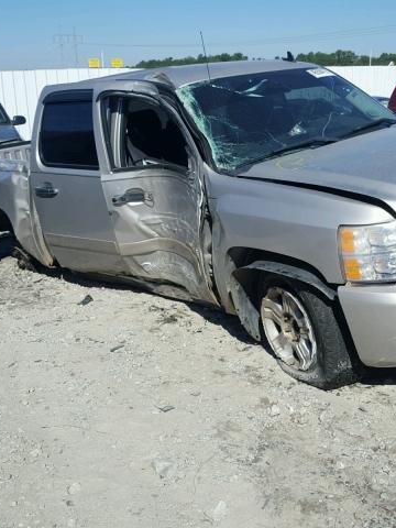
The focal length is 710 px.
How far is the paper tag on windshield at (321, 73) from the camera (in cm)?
558.2
